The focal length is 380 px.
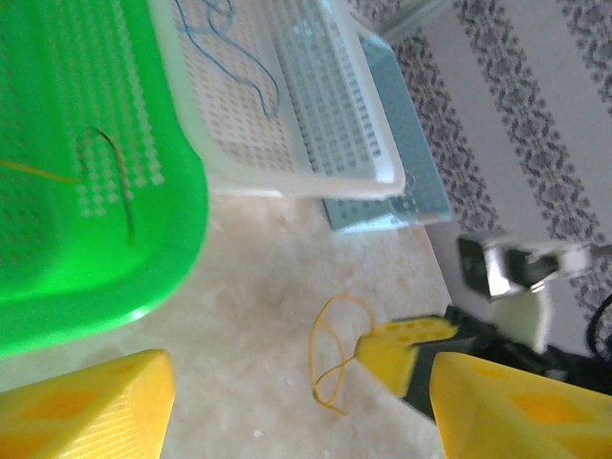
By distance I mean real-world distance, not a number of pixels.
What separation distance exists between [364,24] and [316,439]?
724 mm

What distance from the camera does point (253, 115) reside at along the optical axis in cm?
39.5

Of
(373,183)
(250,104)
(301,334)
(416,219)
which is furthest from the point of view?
(416,219)

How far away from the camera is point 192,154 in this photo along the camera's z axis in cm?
19.0

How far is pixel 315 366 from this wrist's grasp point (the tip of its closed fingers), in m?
0.27

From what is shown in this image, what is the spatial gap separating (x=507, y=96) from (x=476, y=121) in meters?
0.06

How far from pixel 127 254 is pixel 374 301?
0.34 meters

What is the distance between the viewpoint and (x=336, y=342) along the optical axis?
385 millimetres

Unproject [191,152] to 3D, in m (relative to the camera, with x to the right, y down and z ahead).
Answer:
(-0.055, -0.041, 0.190)

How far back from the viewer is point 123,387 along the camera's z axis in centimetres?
7.1

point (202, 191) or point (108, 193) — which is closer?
point (202, 191)

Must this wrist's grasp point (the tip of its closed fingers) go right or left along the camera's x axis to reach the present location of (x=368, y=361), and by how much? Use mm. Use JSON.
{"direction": "right", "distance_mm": 43}

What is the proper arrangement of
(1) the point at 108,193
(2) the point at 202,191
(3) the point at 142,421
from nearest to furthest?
(3) the point at 142,421, (2) the point at 202,191, (1) the point at 108,193

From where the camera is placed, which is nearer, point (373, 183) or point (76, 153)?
point (76, 153)

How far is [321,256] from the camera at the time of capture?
0.41 metres

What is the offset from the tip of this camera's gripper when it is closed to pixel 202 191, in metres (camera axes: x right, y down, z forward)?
(-0.050, -0.055, 0.096)

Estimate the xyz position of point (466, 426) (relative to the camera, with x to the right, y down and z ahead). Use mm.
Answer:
(34, 39, 76)

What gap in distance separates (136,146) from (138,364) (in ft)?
0.49

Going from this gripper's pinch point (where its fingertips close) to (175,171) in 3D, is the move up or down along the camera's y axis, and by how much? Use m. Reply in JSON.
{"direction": "up", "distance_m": 0.065}

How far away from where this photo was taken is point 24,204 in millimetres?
212

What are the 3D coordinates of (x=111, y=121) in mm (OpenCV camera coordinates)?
(-105, -62, 208)

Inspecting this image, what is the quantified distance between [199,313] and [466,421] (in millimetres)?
230

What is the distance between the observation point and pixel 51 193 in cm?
22.3

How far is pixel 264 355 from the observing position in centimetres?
31.0

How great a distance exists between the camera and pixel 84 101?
0.22 metres

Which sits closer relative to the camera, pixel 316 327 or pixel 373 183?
pixel 373 183

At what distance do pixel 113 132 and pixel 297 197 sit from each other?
23.5 centimetres
